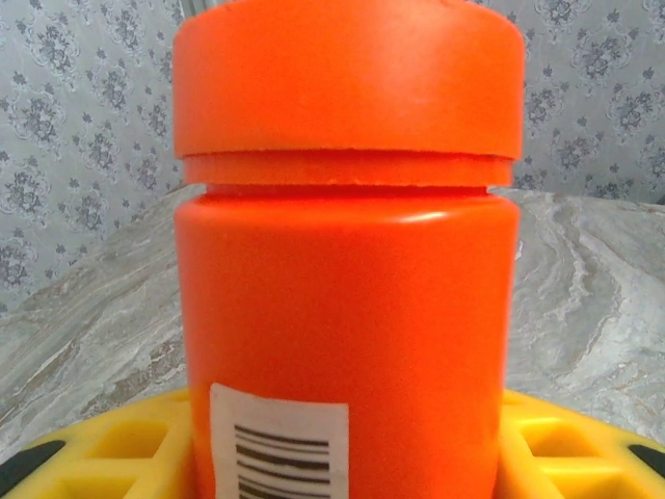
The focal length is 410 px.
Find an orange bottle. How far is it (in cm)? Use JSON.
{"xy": [347, 129], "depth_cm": 4.2}
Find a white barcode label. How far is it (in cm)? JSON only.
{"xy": [277, 449], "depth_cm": 5.0}
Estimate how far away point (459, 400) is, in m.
0.050
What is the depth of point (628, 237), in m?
0.481
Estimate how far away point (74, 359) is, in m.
0.394
